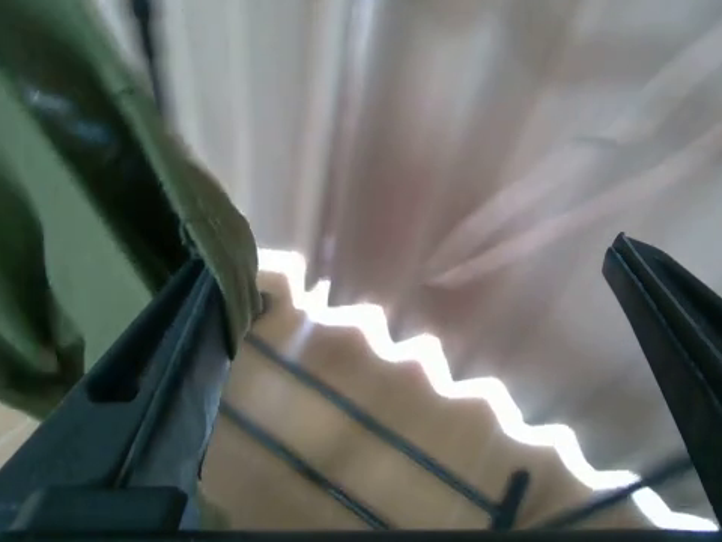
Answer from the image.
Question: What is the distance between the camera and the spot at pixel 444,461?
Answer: 100.6 cm

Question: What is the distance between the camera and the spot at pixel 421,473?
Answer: 98.9 cm

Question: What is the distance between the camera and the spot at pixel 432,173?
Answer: 79.9 cm

